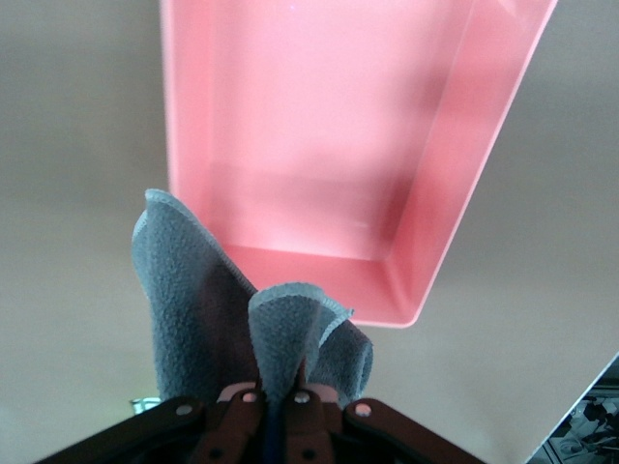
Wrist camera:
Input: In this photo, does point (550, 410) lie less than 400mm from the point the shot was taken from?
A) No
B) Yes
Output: A
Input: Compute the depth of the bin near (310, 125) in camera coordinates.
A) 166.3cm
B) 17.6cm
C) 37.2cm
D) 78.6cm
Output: C
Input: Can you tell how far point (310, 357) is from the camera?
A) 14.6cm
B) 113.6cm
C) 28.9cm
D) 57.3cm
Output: A
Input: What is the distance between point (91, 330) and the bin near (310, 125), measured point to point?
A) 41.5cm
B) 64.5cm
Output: A
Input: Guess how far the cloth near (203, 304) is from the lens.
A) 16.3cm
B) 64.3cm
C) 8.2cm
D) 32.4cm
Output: A
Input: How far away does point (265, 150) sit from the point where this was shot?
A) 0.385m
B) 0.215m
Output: A
